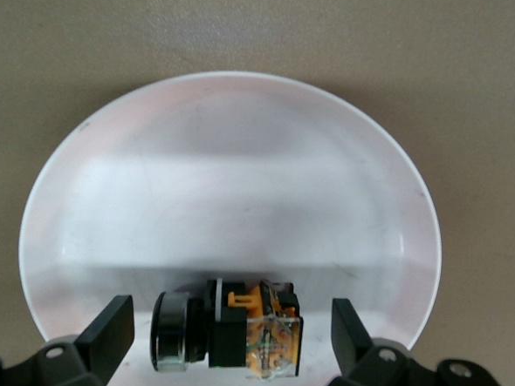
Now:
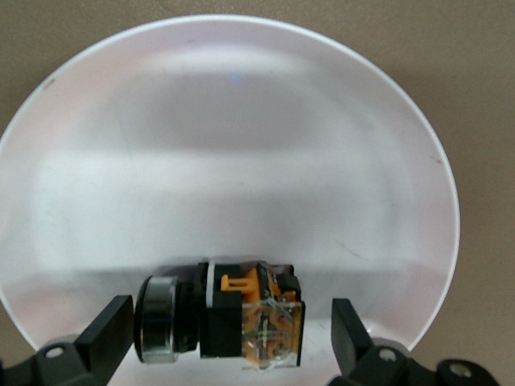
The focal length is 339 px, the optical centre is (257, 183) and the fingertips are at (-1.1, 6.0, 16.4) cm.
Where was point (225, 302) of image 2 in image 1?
[232, 317]
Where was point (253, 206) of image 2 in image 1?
[255, 223]
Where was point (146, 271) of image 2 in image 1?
[156, 279]
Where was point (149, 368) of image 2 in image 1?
[162, 376]
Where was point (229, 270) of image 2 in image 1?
[235, 287]
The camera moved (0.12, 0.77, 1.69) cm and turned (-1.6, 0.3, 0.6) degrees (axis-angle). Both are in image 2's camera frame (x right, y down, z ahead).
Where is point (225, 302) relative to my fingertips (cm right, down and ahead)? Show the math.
Match in image 1: (232, 317)
Lens distortion: small
Corrected for the turn = (232, 317) rotated by (1.6, -0.3, -0.6) degrees = (232, 306)
Disparity in x = 232 − 225 = 7 px, too small to triangulate
Depth by eye ≈ 13.2 cm
Right of the camera = (x − centre x) × depth ÷ focal length = (225 − 257) × 13.2 ÷ 339 = -1.2 cm
Down from the camera = (y − centre y) × depth ÷ focal length = (302 − 183) × 13.2 ÷ 339 = 4.6 cm
From the fingertips = (right, down, depth) − fingertips = (-1.2, 4.6, 13.2) − (-1.1, 6.0, 16.4) = (-0.1, -1.4, -3.2) cm
Would the fingertips close on that exact spot? maybe
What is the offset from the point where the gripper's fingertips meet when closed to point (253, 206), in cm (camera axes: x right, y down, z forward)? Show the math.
Match in image 1: (255, 223)
Lens distortion: small
Corrected for the turn = (255, 223) rotated by (1.6, -0.3, -0.6) degrees = (254, 213)
Disparity in y = 213 − 206 = 7 px, too small to triangulate
Depth by eye ≈ 14.5 cm
Right of the camera = (x − centre x) × depth ÷ focal length = (253 − 257) × 14.5 ÷ 339 = -0.2 cm
Down from the camera = (y − centre y) × depth ÷ focal length = (206 − 183) × 14.5 ÷ 339 = 1.0 cm
From the fingertips = (right, down, depth) − fingertips = (-0.2, 1.0, 14.5) − (-1.1, 6.0, 16.4) = (0.9, -5.0, -1.9) cm
Would the fingertips close on that exact spot? no
